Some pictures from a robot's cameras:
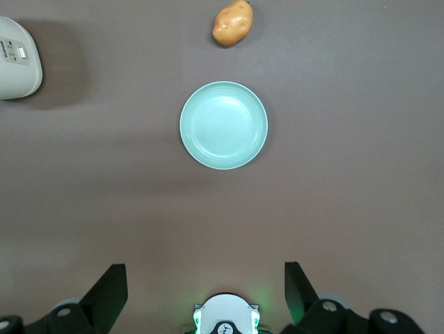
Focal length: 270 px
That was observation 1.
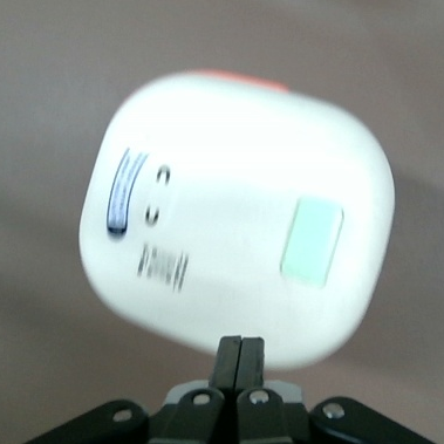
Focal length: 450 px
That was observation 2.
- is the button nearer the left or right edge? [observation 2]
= right
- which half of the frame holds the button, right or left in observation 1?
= left
